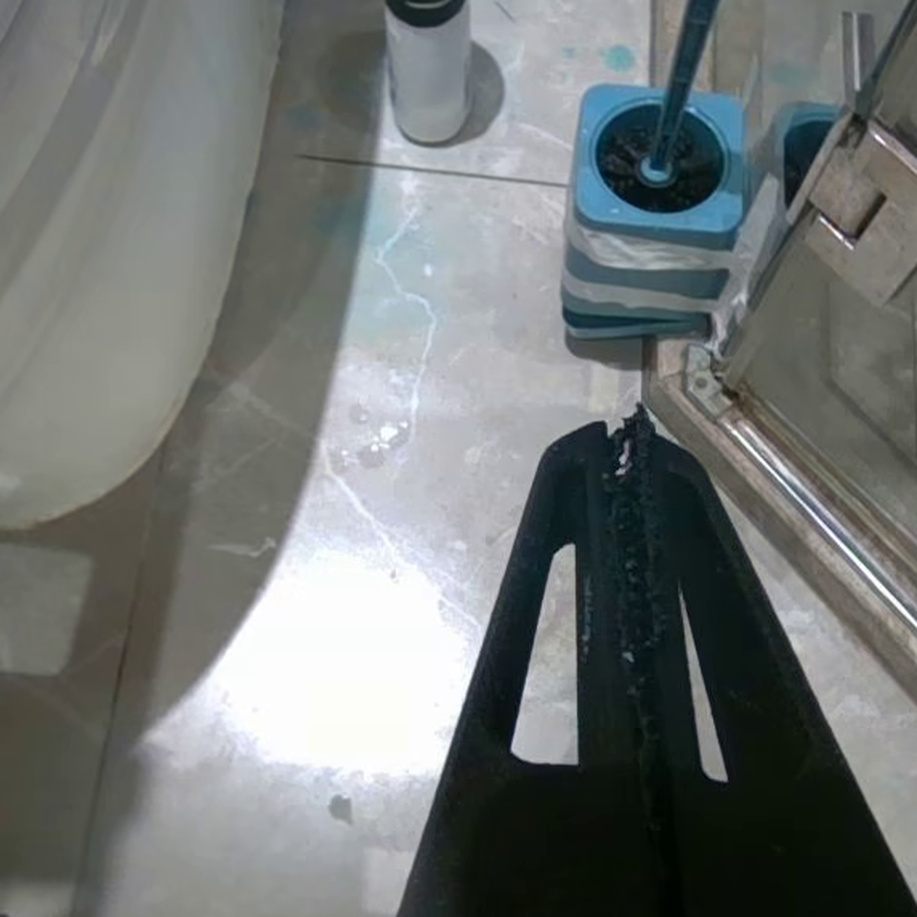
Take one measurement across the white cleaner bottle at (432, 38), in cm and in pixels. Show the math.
Physical size ≈ 5.6 cm
Edge pixels: (387, 38), (468, 38)
Size in the image = 468 − 387 = 81 px
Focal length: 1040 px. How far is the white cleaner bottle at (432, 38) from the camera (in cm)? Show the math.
Distance from the camera = focal length × physical size / size in the image = 1040 × 5.6 / 81 = 71.9 cm
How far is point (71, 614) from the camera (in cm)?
67.6
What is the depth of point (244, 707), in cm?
66.1
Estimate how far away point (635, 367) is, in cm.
75.1
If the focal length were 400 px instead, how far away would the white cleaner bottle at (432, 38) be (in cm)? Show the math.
Distance from the camera = focal length × physical size / size in the image = 400 × 5.6 / 81 = 27.7 cm
